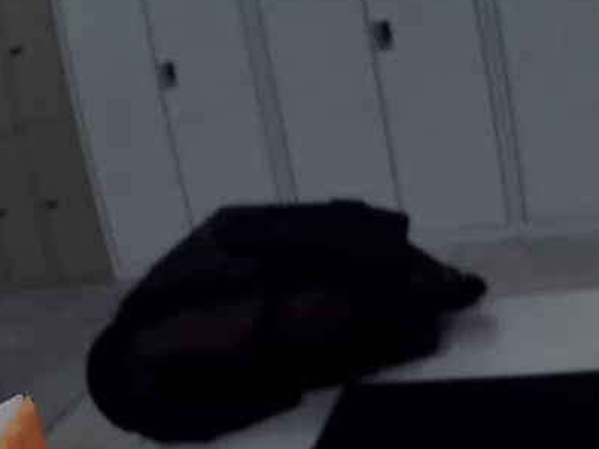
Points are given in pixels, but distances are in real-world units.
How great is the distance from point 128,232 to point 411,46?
5.293 ft

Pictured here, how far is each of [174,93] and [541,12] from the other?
1621 millimetres

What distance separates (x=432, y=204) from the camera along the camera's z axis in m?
3.511

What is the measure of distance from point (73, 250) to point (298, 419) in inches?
135.51

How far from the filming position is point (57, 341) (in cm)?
345.8

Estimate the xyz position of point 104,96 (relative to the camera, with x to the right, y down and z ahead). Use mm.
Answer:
(-914, -601, 3744)

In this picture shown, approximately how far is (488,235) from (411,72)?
30.00 inches

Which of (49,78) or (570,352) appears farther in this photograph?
(49,78)

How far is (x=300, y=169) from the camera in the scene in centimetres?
361.1

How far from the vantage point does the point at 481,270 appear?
3189 mm

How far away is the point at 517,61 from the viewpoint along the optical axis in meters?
3.200

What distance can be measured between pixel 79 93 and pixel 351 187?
1.368 m

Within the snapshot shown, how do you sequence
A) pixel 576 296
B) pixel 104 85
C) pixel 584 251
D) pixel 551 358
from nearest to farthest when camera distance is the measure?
pixel 551 358 < pixel 576 296 < pixel 584 251 < pixel 104 85

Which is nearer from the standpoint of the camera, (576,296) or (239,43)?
(576,296)

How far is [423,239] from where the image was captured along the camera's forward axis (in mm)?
3577

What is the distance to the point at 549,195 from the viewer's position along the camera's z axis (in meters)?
3.353

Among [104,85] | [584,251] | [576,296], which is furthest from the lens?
[104,85]

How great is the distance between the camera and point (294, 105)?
138.56 inches

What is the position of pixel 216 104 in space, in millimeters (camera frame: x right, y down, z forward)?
(-366, -526, 3610)

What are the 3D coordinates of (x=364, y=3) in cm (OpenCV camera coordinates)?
(24.9, -89.9, 328.7)

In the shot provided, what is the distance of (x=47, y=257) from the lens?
4.163 metres

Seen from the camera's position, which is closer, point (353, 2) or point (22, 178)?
point (353, 2)

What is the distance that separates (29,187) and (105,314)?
0.867 metres
